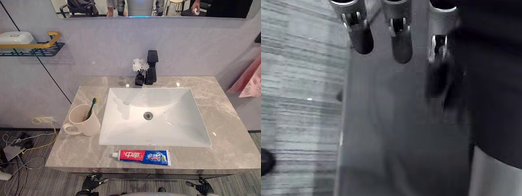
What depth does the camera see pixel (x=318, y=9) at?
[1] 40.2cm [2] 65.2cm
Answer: [2]
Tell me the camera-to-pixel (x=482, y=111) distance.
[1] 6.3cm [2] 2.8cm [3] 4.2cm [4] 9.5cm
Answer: [1]
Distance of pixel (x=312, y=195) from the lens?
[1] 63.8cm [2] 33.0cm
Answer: [1]
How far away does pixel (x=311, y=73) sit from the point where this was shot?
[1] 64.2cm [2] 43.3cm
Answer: [1]
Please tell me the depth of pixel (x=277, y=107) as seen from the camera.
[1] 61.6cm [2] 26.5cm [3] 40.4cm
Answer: [1]
